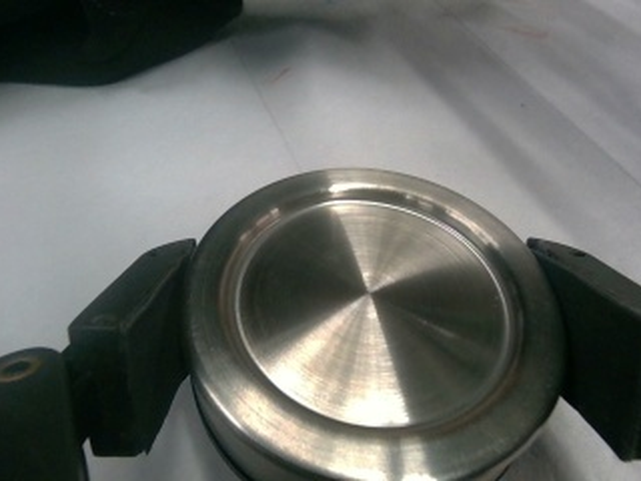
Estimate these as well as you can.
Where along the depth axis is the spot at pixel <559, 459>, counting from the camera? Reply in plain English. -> Close to 0.094 m.
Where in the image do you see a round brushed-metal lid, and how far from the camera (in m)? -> <373, 321>, 0.074 m
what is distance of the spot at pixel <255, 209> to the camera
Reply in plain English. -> The camera is 0.086 m from the spot at pixel <255, 209>.
